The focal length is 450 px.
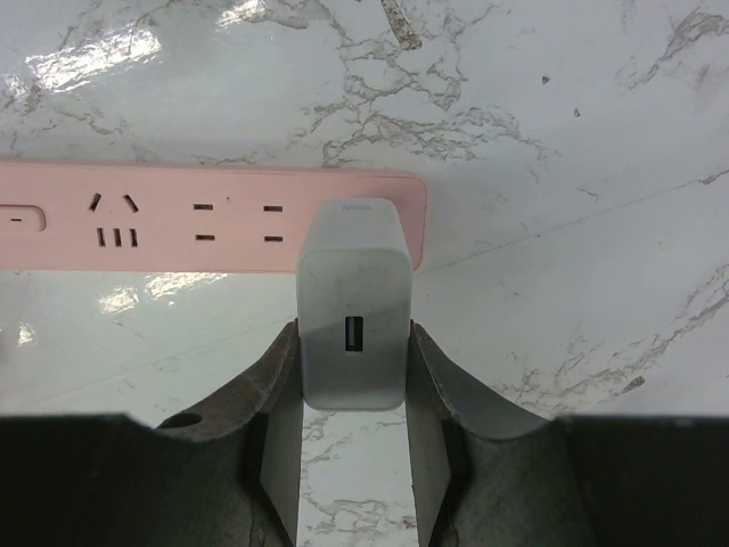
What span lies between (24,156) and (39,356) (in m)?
0.099

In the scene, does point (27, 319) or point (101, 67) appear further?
point (27, 319)

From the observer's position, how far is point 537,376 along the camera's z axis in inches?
10.08

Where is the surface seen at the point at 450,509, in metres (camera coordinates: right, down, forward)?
(0.014, 0.038, 0.072)

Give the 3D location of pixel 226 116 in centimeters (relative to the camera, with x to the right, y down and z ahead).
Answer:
(-6.0, -6.9, 19.5)

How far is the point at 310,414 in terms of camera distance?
0.818 feet

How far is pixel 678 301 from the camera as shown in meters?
0.249

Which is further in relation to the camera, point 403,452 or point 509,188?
point 403,452

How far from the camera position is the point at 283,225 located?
0.185 meters

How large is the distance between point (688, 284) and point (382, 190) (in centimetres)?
18.9

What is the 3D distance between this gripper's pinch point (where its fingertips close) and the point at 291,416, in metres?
0.048

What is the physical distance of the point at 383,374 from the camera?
132 mm

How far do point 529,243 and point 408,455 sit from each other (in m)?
0.142

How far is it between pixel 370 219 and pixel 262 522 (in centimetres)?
9.0

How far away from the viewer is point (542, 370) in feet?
0.837

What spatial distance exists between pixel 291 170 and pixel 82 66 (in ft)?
0.319

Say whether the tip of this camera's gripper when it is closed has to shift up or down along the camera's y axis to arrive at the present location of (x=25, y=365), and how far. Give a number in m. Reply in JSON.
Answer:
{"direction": "down", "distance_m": 0.025}

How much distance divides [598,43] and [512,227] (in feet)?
0.296

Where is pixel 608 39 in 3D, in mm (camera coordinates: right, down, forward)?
(112, -107, 200)

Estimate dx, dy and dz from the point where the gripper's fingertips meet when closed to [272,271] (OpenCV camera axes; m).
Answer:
(-0.036, -0.022, 0.042)

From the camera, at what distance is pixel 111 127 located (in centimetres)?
19.2

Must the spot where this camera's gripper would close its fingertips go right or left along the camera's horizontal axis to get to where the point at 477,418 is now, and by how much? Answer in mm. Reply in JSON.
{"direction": "right", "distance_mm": 21}

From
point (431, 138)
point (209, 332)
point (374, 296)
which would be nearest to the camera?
point (374, 296)

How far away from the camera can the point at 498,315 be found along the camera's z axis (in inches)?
9.46

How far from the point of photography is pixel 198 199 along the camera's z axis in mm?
179

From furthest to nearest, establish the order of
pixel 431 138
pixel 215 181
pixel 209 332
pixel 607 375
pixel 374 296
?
pixel 607 375
pixel 209 332
pixel 431 138
pixel 215 181
pixel 374 296

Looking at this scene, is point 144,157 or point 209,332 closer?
point 144,157
